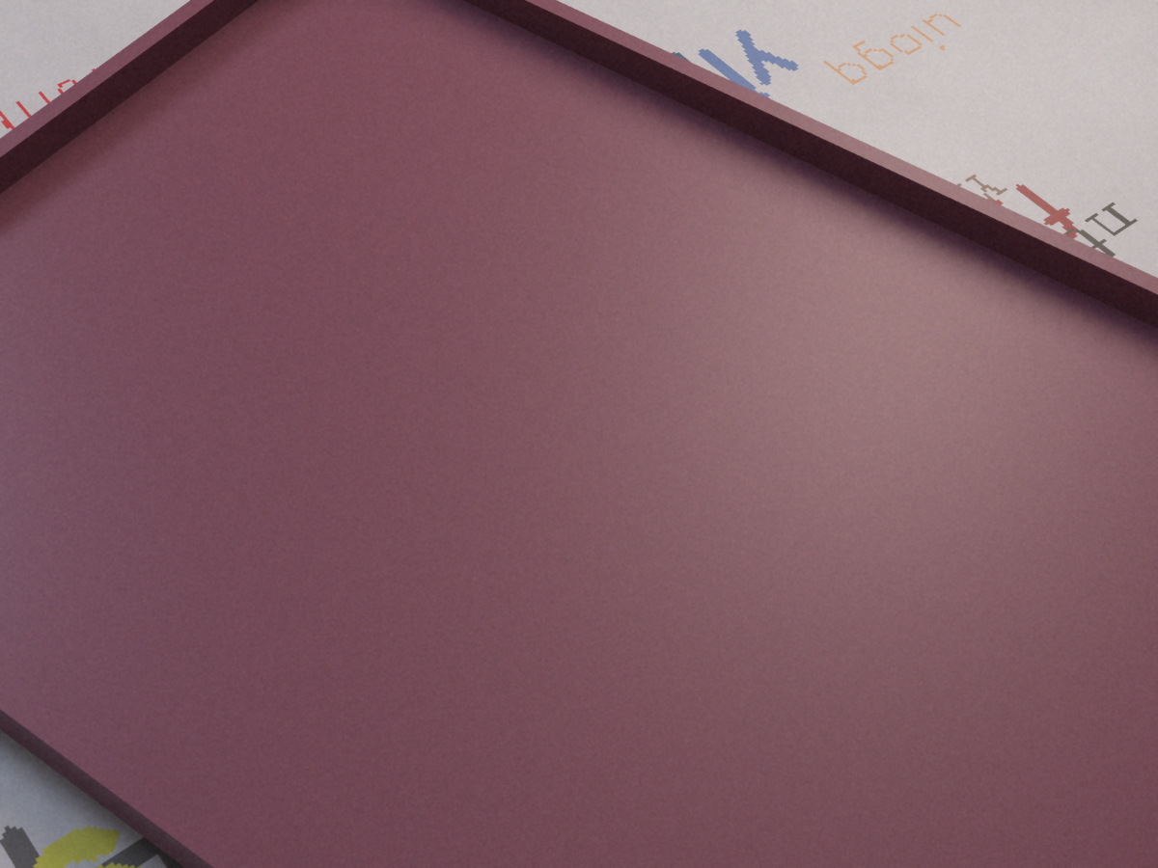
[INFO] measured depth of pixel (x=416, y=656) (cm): 24.5
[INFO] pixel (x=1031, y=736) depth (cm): 23.9
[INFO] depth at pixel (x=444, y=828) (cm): 22.8
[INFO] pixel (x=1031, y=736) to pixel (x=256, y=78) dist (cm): 19.3
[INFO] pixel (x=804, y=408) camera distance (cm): 27.6
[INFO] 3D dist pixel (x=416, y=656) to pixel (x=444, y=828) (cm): 2.8
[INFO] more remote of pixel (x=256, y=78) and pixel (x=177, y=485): pixel (x=256, y=78)
